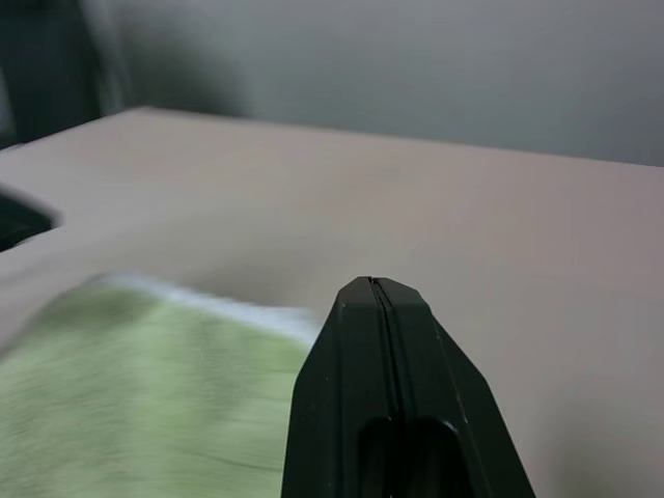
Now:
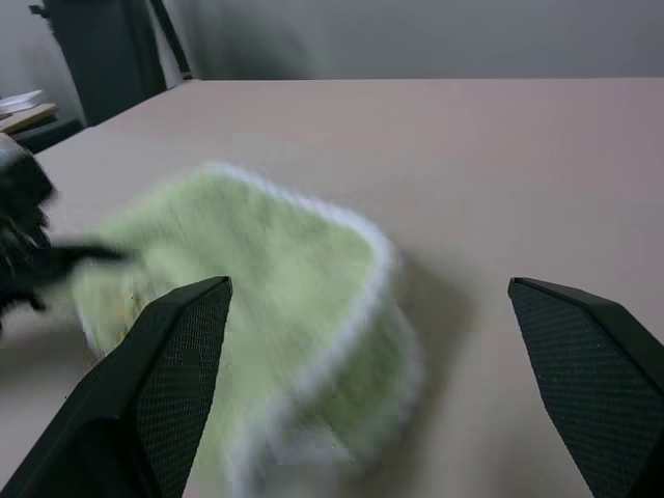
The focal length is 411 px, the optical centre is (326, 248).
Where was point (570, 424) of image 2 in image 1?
on the gripper
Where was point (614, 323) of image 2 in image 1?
on the gripper
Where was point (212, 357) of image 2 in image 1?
on the gripper
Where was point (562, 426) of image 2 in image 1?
on the gripper
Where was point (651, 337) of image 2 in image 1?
on the gripper
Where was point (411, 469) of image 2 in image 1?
out of view
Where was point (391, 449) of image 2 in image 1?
out of view
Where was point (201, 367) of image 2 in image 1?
on the gripper
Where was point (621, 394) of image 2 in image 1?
on the gripper
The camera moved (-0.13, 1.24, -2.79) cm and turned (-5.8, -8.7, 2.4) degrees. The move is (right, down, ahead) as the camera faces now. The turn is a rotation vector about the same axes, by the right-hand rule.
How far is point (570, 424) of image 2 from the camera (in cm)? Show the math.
Match in image 1: it moves with the camera, so can't triangulate
Depth ≈ 7.8 cm
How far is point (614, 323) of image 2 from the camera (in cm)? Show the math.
Match in image 1: it moves with the camera, so can't triangulate
Depth ≈ 7.0 cm
